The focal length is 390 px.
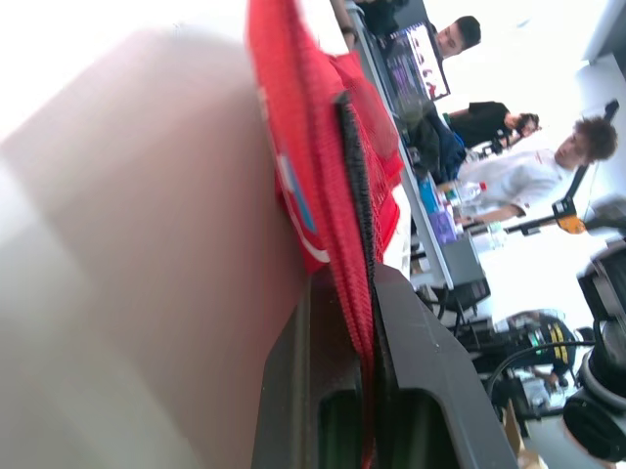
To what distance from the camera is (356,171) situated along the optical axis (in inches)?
2.47

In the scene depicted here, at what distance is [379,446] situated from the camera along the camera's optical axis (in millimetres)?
62

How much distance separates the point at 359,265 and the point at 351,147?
20 millimetres

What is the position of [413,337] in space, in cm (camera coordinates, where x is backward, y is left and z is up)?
(-6.1, -1.6, -1.6)

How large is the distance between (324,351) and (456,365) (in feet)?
0.067

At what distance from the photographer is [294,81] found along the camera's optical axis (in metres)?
0.062

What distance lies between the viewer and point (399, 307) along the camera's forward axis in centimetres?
6.6

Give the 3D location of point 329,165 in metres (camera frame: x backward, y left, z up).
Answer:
(-0.062, -0.002, 0.011)

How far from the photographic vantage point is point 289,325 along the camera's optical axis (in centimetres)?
6.5

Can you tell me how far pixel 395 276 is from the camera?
72 mm

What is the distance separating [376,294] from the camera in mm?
68

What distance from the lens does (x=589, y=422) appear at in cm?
29.5

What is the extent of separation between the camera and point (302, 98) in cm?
6.1

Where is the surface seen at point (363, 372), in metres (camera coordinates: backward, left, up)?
(-0.062, -0.008, -0.022)
